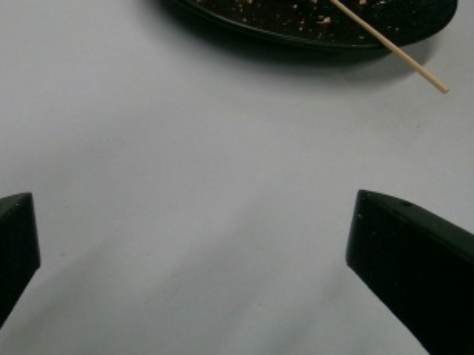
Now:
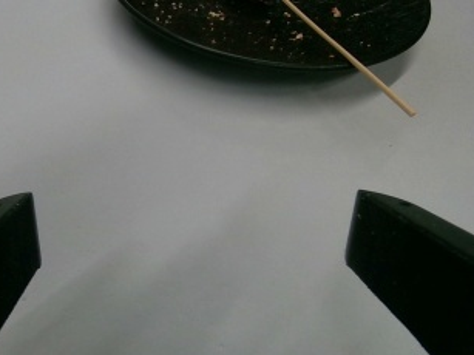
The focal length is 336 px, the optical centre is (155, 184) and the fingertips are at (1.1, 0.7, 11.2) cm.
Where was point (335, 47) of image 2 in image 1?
[366, 28]
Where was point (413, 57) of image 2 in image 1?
[437, 45]
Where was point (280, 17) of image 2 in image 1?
[306, 2]
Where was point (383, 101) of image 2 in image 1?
[414, 82]
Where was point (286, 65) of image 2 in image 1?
[319, 43]
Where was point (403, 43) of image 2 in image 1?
[431, 28]
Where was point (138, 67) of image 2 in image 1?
[167, 44]
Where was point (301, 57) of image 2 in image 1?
[331, 38]
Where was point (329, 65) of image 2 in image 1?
[360, 45]
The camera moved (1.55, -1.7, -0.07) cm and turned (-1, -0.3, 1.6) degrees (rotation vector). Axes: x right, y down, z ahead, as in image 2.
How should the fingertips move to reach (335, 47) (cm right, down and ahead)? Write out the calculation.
Match in image 1: (366, 28)
Lens distortion: small
Without the rotation = (366, 28) rotated by (1, 0.3, -1.6) degrees = (366, 14)
Parallax in y = 14 - 47 = -33 px
Pixels from centre = 14 - 184 = -170 px
Depth = (focal length · move down - pixels from centre · move ahead) / parallax = (336 · (-1.7) - (-170) · (-0.07)) / (-33) = (-571.2 - 11.9) / (-33) = -583.1 / (-33) = 17.7 cm
Right of the camera = (x - centre x) · depth / focal length = (335 - 155) · 17.7 / 336 = 9.5 cm
Down from the camera = (y - centre y) · depth / focal length = (47 - 184) · 17.7 / 336 = -7.2 cm
Offset = (right, down, depth) - fingertips = (9.5, -7.2, 17.7) - (1.1, 0.7, 11.2) = (8.4, -7.9, 6.5) cm
If I closed now, would that point be between the fingertips? no
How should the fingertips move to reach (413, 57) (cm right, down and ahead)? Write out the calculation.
Match in image 1: (437, 45)
Lens distortion: small
Without the rotation = (437, 45) rotated by (1, 0.3, -1.6) degrees = (438, 29)
Parallax in y = 29 - 57 = -28 px
Pixels from centre = 29 - 184 = -155 px
Depth = (focal length · move down - pixels from centre · move ahead) / parallax = (336 · (-1.7) - (-155) · (-0.07)) / (-28) = (-571.2 - 10.85) / (-28) = -582.05 / (-28) = 20.8 cm
Right of the camera ≈ 16.1 cm
Down from the camera ≈ -8.0 cm
Offset = (right, down, depth) - fingertips = (16.1, -8.0, 20.8) - (1.1, 0.7, 11.2) = (15.0, -8.7, 9.6) cm
If I closed now, would that point be between the fingertips? no
